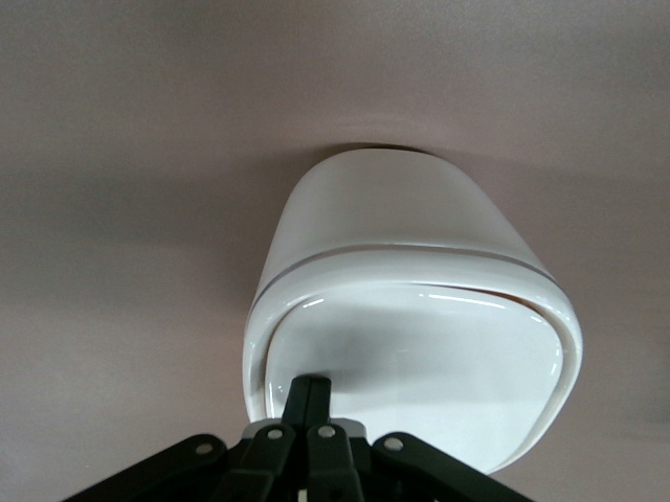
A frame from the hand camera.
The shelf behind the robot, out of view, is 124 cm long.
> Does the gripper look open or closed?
The gripper looks closed, with its black parts drawn together near the middle.
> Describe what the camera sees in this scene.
A glossy white object with a rounded, smooth front face stands out against a plain greyish-brown surface. Black gripper parts with metal screws reach in from the bottom edge, overlapping the lower part of the white object.
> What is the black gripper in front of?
It is in front of the lower part of a glossy white rounded object.
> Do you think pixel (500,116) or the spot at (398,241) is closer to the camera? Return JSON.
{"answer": "spot at (398,241)"}
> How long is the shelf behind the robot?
124 cm
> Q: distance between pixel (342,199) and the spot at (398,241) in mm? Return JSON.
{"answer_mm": 45}
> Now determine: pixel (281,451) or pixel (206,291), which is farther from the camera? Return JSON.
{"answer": "pixel (206,291)"}
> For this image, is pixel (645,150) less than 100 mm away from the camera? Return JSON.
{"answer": false}
